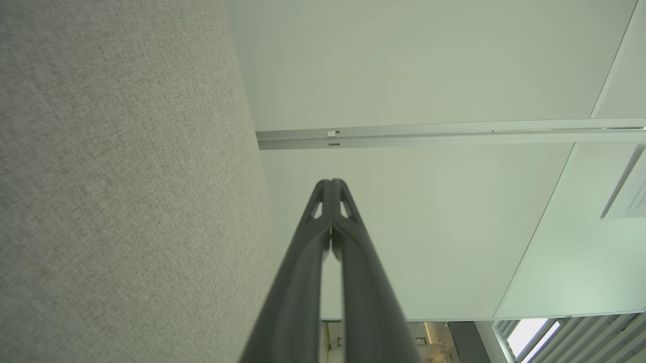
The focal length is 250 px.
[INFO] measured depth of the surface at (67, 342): 12.0 cm
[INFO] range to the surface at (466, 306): 106.7 cm
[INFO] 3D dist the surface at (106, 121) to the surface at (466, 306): 135.8 cm
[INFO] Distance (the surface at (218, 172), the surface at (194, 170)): 4.4 cm
